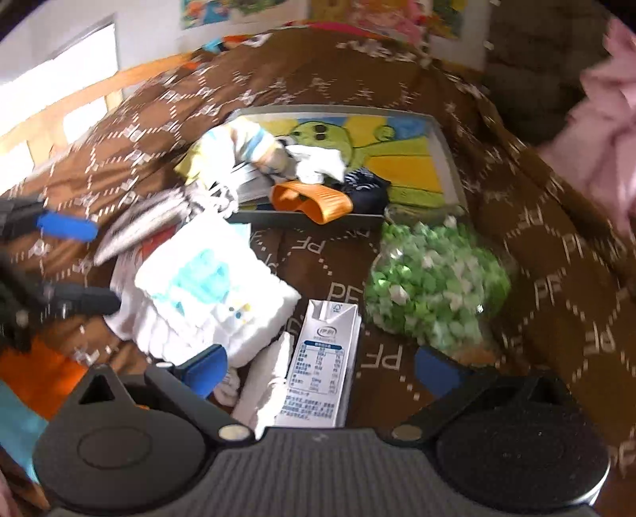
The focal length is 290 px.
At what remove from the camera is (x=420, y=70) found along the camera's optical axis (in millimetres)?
460

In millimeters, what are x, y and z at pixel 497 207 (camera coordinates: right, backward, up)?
(221, -316, 86)

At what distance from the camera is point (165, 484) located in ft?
0.119

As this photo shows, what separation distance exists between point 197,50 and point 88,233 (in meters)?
0.970

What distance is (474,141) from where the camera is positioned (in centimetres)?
40.0

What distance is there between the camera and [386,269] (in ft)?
0.773

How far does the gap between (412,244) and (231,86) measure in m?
0.480

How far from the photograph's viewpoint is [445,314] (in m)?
0.208

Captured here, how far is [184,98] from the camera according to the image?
44.2cm

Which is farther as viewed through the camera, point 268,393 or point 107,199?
point 107,199

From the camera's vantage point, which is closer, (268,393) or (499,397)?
(499,397)

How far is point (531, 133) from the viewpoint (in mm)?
440

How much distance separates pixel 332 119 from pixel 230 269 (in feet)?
1.202

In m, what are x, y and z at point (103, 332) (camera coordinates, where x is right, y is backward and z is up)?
(-0.216, -0.230, -0.055)

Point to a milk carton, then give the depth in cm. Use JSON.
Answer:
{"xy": [325, 357], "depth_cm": 19.6}

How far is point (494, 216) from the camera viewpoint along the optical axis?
309 millimetres

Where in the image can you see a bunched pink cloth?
(604, 107)

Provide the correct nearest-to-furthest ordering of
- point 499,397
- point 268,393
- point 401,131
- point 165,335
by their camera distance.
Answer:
point 499,397, point 268,393, point 165,335, point 401,131

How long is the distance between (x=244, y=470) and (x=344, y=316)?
0.177 m
